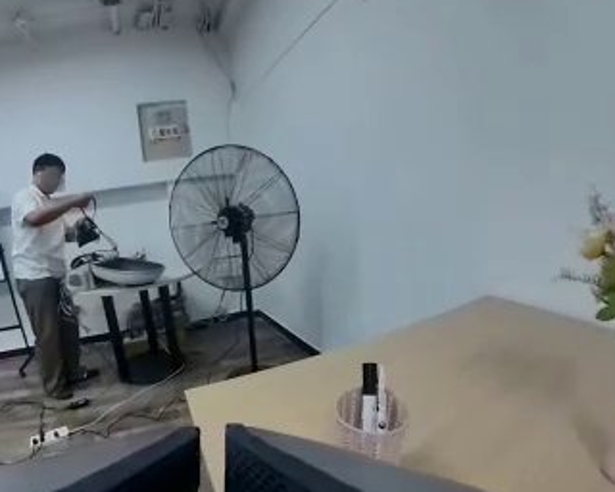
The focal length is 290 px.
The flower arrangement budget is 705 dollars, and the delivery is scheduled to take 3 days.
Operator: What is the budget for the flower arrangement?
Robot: The budget for the flower arrangement is 705 dollars.
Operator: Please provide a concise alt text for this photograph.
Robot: A room with pale walls, a light wooden table in the foreground, and someone in a white shirt working at a small table in the background.
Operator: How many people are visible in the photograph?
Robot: One person is visible in the photograph.
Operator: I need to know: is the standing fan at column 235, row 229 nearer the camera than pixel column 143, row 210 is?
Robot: yes
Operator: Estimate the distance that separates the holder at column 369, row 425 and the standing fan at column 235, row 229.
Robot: 1.36 metres
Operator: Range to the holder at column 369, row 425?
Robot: 0.30 metres
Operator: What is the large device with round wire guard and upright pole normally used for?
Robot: It is normally used to circulate air and cool a room.
